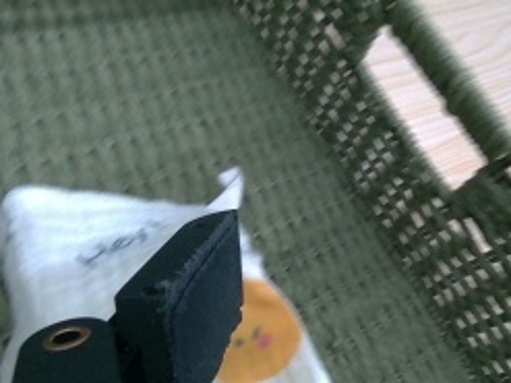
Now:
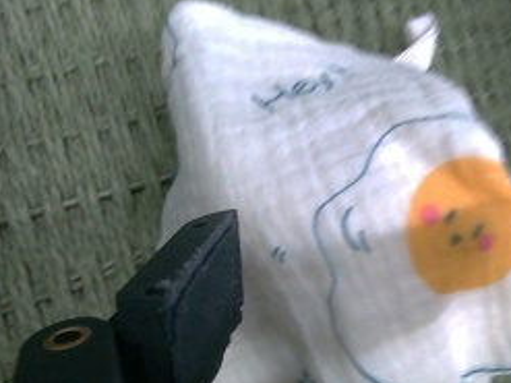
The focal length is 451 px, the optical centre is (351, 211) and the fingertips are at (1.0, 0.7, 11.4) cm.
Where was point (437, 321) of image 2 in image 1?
out of view
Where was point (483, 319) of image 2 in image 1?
out of view
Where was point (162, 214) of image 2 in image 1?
[1, 369]
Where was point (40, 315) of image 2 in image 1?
out of view
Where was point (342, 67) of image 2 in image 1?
[157, 221]
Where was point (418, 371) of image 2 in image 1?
out of view
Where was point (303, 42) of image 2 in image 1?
[125, 205]
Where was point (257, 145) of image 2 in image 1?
[78, 297]
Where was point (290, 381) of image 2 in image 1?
out of view
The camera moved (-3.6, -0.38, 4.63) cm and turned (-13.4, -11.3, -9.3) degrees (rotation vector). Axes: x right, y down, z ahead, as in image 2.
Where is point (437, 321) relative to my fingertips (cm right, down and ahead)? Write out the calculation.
Match in image 1: out of view, so can't triangulate
Estimated depth ≈ 11.9 cm
Right of the camera = (x - centre x) * depth / focal length = (437 - 351) * 11.9 / 451 = 2.3 cm
Down from the camera = (y - centre y) * depth / focal length = (321 - 211) * 11.9 / 451 = 2.9 cm
Offset = (right, down, depth) - fingertips = (2.3, 2.9, 11.9) - (1.0, 0.7, 11.4) = (1.3, 2.2, 0.5) cm
Between the fingers? no
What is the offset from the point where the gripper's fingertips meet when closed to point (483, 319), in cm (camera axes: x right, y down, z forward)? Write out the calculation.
Match in image 1: out of view, so can't triangulate
Estimated depth ≈ 12.2 cm
Right of the camera = (x - centre x) * depth / focal length = (483 - 351) * 12.2 / 451 = 3.6 cm
Down from the camera = (y - centre y) * depth / focal length = (319 - 211) * 12.2 / 451 = 2.9 cm
Offset = (right, down, depth) - fingertips = (3.6, 2.9, 12.2) - (1.0, 0.7, 11.4) = (2.6, 2.2, 0.8) cm
Between the fingers? no
